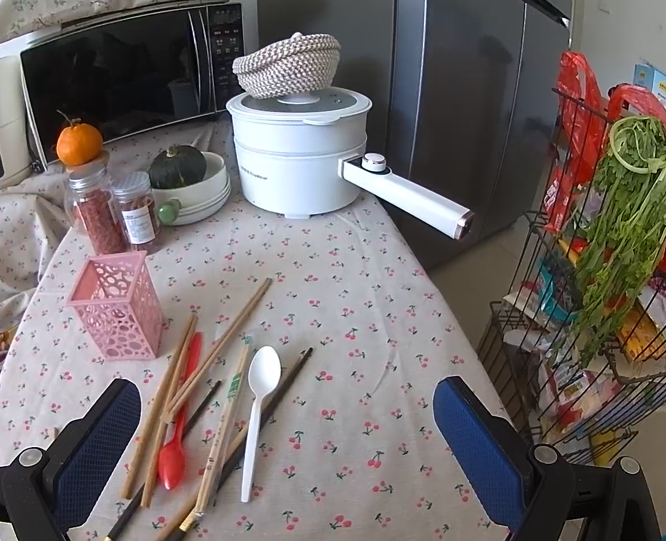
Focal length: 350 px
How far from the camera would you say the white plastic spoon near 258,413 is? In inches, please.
11.8 inches

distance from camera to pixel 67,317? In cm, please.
37.3 centimetres

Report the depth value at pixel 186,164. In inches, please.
20.4 inches

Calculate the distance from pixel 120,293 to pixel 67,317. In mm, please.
114 millimetres

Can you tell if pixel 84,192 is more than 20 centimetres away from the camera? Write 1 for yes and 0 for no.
1

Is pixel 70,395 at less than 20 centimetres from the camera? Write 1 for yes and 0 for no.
0

